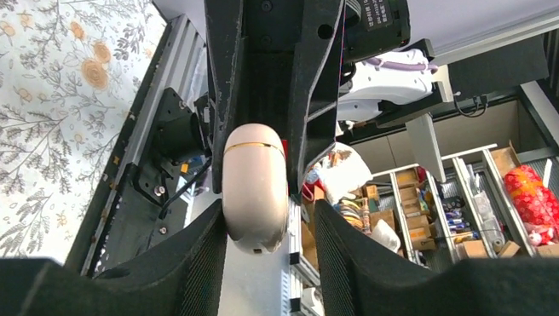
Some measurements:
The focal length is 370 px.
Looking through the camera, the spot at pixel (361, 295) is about 65 mm away.
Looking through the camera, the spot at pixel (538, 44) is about 863 mm away.
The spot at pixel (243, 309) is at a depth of 621 mm.
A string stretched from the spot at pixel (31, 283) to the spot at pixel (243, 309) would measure 639 mm.
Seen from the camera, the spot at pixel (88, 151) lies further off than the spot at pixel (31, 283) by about 381 mm.
